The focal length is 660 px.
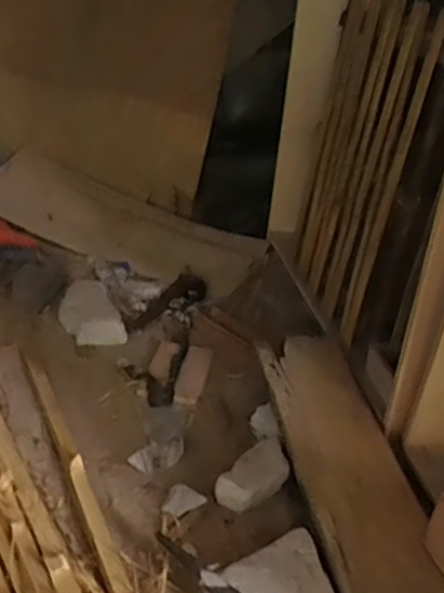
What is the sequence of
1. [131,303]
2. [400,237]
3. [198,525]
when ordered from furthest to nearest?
[131,303]
[400,237]
[198,525]

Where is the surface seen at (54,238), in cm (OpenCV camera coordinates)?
(-48.0, -16.4, 194.6)

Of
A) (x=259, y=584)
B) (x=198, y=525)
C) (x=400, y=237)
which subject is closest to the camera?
(x=259, y=584)

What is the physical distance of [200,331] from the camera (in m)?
1.57

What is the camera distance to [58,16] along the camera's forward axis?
2043 mm

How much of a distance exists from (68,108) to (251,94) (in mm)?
587

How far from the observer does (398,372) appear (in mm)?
1205

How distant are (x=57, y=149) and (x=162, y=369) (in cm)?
102.4

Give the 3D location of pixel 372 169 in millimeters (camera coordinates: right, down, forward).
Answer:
(311, -261, 1382)

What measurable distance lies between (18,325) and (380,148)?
892mm

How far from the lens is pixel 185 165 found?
2175 millimetres

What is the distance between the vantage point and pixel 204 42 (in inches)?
77.64

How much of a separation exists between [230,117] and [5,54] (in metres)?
0.73

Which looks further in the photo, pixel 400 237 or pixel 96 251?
pixel 96 251

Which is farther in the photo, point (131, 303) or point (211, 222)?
point (211, 222)

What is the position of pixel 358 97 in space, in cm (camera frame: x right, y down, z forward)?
(28.9, -41.7, 142.7)

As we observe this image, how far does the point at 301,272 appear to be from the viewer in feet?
5.49

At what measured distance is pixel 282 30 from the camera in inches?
68.21

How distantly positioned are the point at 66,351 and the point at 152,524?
0.52m

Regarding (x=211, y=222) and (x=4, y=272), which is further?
(x=211, y=222)

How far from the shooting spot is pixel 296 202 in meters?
1.74

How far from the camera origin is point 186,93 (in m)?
2.07

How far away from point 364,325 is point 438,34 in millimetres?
558
